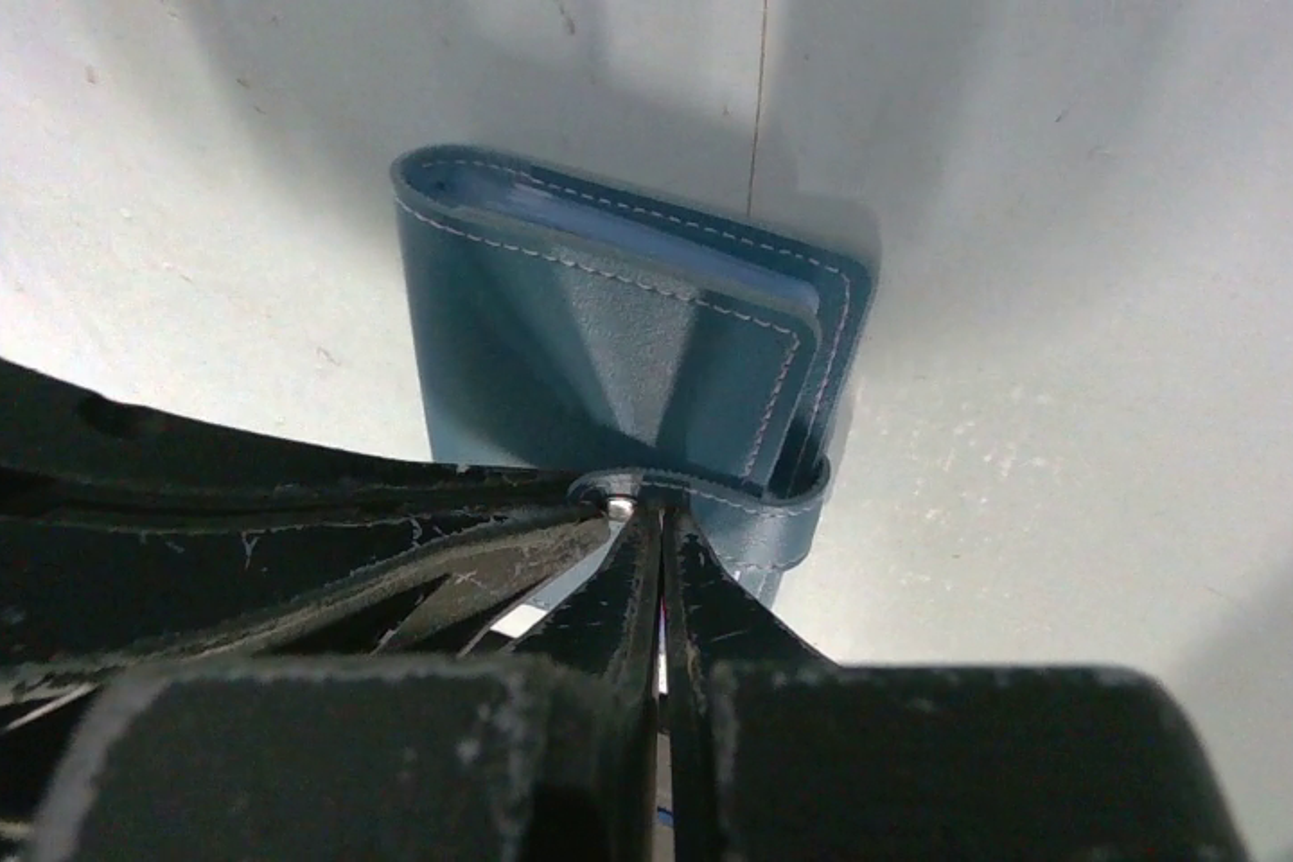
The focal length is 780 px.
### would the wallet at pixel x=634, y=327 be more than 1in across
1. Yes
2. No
1

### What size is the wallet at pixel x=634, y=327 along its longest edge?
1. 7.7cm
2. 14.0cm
1

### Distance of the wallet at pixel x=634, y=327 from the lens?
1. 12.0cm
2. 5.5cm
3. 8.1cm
1

